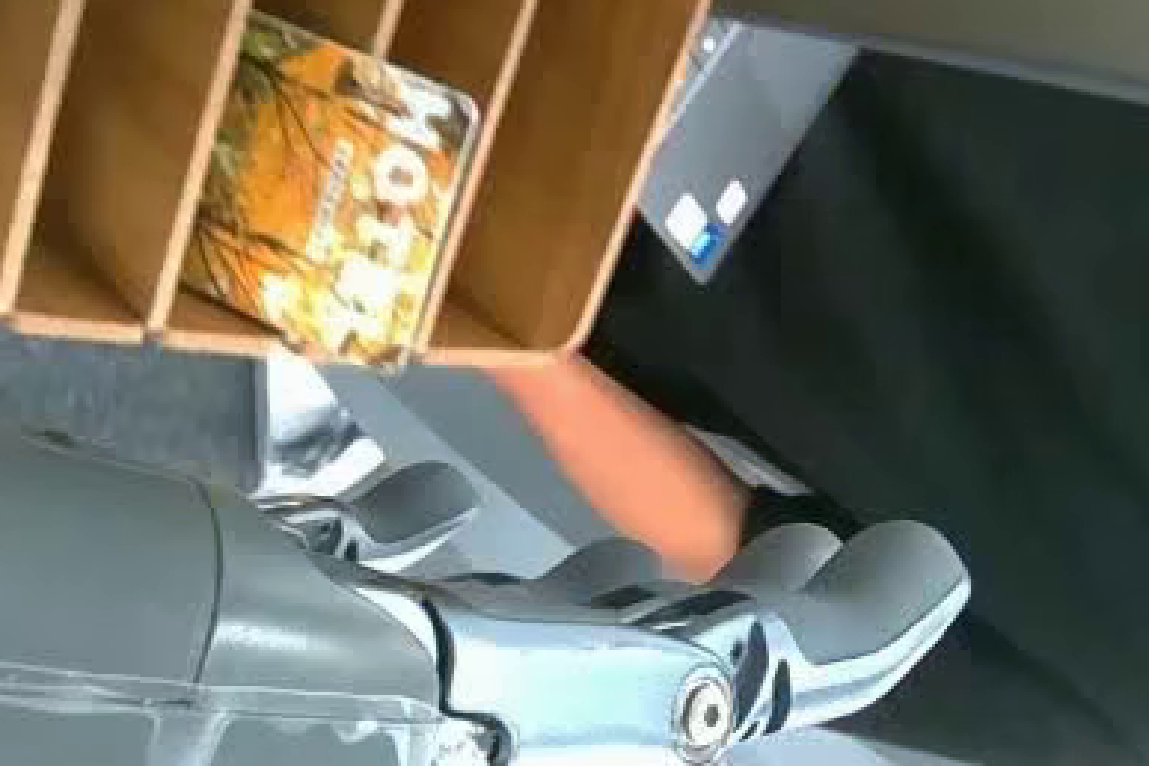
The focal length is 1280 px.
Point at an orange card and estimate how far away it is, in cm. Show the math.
Position in the image: (325, 182)
Edge pixels: (283, 342), (369, 58)
Size in pixels = √((369 − 283)² + (342 − 58)²) = 297 px
Actual size ≈ 5.5 cm
Depth = focal length × actual size / size in pixels = 1280 × 5.5 / 297 = 23.7 cm
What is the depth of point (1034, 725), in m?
0.72
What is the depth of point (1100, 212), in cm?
75.0
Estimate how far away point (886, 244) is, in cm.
79.7
